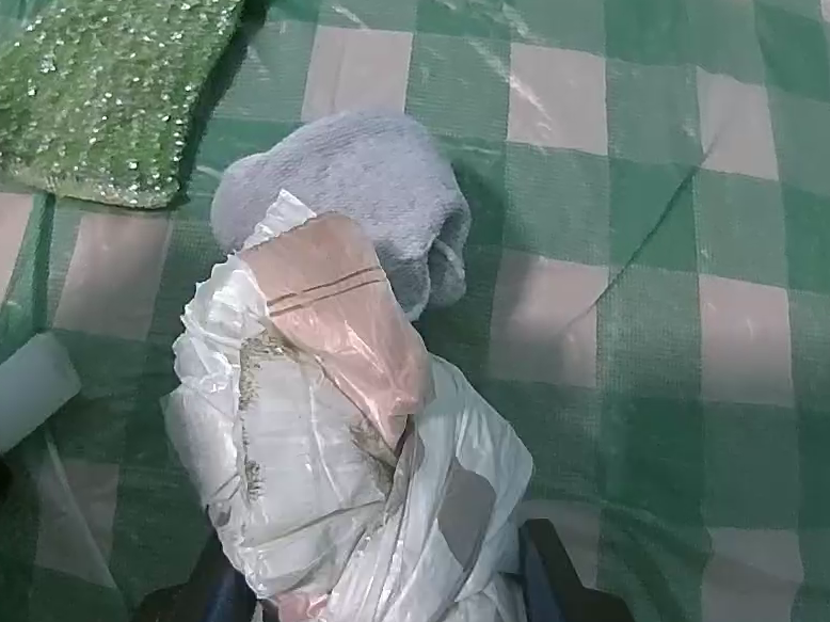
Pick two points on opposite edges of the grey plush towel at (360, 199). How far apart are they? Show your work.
Physical span ≈ 5.4 cm
Endpoints: (245, 157), (465, 237)
Span in pixels = √((465 - 245)² + (237 - 157)²) = 234 px
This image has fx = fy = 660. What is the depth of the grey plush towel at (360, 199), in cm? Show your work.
Depth = focal length × physical span / span in pixels = 660 × 5.4 / 234 = 15.2 cm
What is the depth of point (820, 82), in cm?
17.2
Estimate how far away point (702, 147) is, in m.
0.173
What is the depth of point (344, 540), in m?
0.089
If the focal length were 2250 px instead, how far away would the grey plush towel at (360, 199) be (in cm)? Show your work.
Depth = focal length × physical span / span in pixels = 2250 × 5.4 / 234 = 51.9 cm
